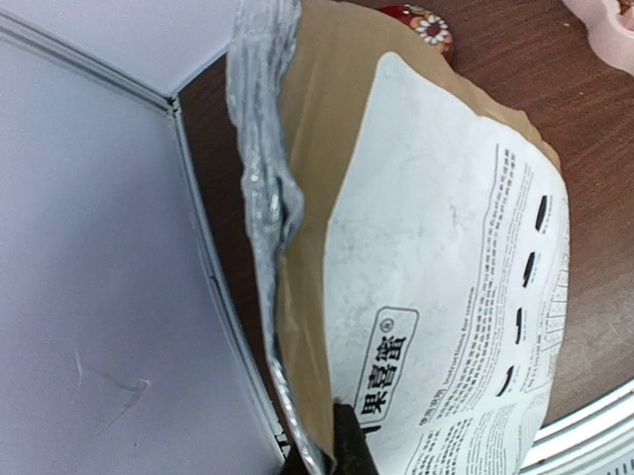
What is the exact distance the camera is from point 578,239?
28.4 cm

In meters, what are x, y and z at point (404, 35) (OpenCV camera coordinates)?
(0.024, -0.064, 0.085)

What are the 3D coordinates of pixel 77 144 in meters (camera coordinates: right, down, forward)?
(-0.346, -0.142, 0.361)

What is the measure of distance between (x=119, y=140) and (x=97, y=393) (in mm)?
376

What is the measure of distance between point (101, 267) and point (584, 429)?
58.7cm

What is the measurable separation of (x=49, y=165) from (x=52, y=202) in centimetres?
5.5

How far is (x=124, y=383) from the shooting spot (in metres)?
0.30

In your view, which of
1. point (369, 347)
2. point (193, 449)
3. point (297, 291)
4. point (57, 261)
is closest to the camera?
point (297, 291)

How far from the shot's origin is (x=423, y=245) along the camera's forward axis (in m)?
0.10

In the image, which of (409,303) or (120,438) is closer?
(409,303)

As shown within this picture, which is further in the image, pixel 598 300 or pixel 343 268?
pixel 598 300

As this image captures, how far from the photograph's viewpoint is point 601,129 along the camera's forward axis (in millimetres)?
277

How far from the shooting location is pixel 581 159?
0.944ft

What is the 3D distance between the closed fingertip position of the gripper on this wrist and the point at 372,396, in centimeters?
1.6

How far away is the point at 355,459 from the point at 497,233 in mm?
97

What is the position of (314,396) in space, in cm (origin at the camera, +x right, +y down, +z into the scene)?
(-0.3, 3.3, 7.0)

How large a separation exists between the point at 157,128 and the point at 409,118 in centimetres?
58.7

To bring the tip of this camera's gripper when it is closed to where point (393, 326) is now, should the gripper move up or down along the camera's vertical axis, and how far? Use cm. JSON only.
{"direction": "up", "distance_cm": 2.9}

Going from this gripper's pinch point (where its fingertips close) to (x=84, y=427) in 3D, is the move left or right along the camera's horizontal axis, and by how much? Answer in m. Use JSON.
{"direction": "left", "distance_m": 0.237}

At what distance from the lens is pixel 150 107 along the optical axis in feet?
1.77

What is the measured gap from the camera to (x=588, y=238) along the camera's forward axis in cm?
27.9

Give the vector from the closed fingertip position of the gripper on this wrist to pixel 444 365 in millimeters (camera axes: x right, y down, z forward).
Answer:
(42, -10, 18)

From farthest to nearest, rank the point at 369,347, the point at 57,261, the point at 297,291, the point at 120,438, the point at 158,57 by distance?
the point at 158,57
the point at 57,261
the point at 120,438
the point at 369,347
the point at 297,291

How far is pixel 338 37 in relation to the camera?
0.242 feet

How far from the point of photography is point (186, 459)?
0.31 metres

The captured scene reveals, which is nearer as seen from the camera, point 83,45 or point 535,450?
point 535,450

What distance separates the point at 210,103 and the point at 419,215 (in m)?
0.52
